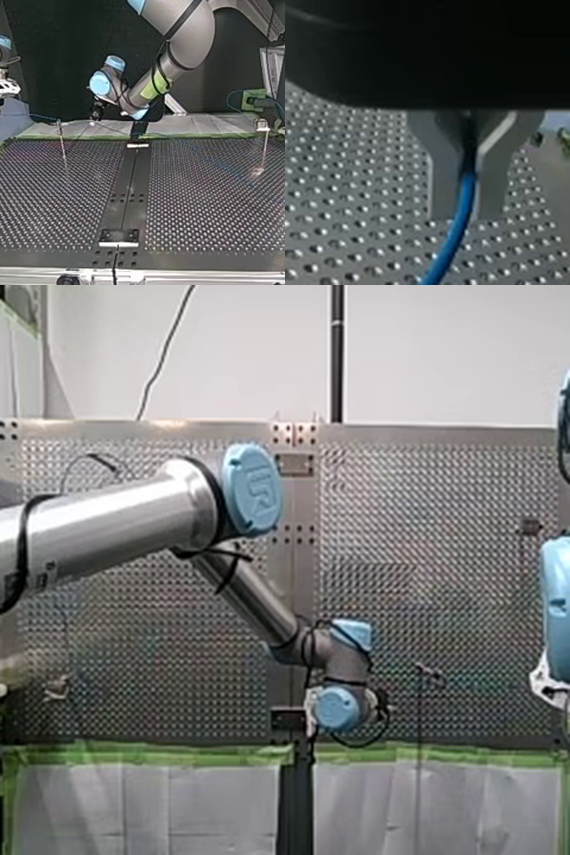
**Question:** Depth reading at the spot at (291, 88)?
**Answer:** 24.4 in.

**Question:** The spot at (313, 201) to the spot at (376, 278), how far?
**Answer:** 3.2 in.

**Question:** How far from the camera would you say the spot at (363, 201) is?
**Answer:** 17.5 in.

